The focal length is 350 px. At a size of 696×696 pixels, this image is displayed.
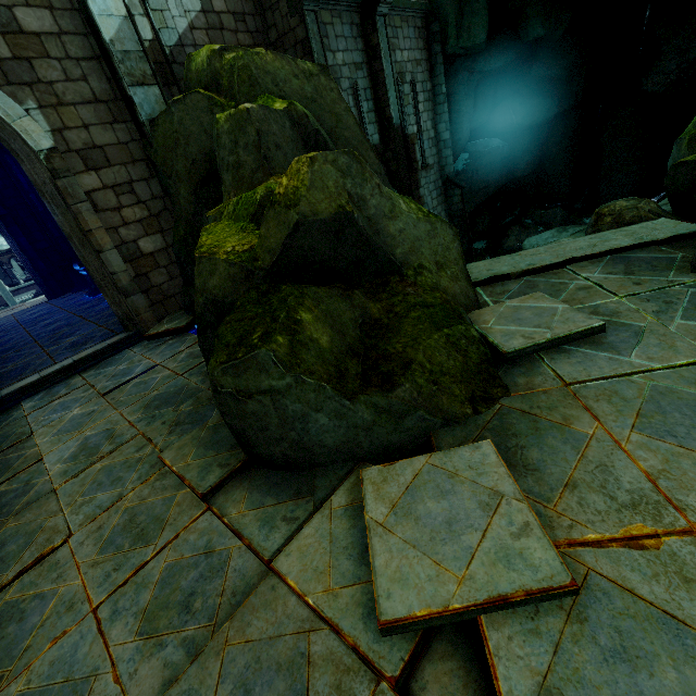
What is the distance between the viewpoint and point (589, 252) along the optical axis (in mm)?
4941

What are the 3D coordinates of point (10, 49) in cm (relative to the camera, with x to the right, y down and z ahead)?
(-530, -468, 546)

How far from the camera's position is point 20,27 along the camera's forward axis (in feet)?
18.1

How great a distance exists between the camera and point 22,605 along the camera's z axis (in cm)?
261

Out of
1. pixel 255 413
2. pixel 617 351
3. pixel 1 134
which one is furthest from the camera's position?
pixel 1 134

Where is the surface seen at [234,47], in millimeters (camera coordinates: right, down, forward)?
(-2114, -5593, 6473)

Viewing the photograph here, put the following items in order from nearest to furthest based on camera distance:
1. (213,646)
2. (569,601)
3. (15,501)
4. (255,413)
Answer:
(569,601) < (213,646) < (255,413) < (15,501)

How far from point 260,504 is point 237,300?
2124mm

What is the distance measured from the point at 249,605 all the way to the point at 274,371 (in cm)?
153

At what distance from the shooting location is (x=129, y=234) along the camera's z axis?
7008mm

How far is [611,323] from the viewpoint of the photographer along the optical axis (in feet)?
11.7

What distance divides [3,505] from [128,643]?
2.78 metres

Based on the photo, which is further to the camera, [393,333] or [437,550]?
[393,333]

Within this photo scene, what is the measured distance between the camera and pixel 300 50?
9.39 meters

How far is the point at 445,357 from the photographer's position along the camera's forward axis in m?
3.20

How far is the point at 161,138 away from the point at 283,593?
7.71m

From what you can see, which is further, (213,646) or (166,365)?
(166,365)

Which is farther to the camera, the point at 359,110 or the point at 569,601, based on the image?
the point at 359,110

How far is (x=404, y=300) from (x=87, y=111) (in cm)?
693

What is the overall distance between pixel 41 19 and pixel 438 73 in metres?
13.2

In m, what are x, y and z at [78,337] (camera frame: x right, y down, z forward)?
(-6.33, -0.24, 8.19)

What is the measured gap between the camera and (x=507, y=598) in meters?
1.72

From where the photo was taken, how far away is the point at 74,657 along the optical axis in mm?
2180
